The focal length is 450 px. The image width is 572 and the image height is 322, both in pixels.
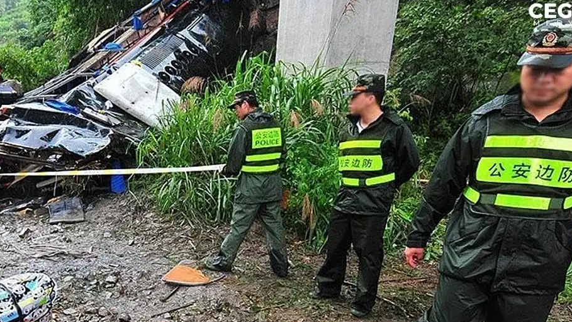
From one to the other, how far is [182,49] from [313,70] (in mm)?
2203

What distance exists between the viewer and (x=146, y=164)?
15.6ft

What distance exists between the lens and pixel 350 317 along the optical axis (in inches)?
113

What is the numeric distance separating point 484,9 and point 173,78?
4.15 m

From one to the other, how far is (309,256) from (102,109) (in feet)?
10.6

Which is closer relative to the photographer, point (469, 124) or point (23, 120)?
point (469, 124)

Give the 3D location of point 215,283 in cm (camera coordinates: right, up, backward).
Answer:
(-52, -90, -323)

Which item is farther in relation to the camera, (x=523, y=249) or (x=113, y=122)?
(x=113, y=122)

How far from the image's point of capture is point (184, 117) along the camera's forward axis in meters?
4.59

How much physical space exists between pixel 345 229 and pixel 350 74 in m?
2.73

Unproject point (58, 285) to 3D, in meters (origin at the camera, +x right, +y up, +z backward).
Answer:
(-1.68, -0.92, -3.22)

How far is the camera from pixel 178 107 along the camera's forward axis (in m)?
4.78

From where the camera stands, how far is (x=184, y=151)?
4.44 metres

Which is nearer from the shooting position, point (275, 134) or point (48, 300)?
point (48, 300)

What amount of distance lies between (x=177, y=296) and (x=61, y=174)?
1821mm

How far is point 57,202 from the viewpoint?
4.78 metres

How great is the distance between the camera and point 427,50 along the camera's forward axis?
229 inches

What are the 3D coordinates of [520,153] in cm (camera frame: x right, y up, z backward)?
(87, 3, -171)

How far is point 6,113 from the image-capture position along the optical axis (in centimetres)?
511

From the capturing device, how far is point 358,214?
2.66 m

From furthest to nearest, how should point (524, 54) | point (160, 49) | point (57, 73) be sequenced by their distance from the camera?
point (57, 73) → point (160, 49) → point (524, 54)

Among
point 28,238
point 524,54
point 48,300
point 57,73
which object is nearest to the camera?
point 524,54

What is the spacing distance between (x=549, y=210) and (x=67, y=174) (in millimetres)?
3870
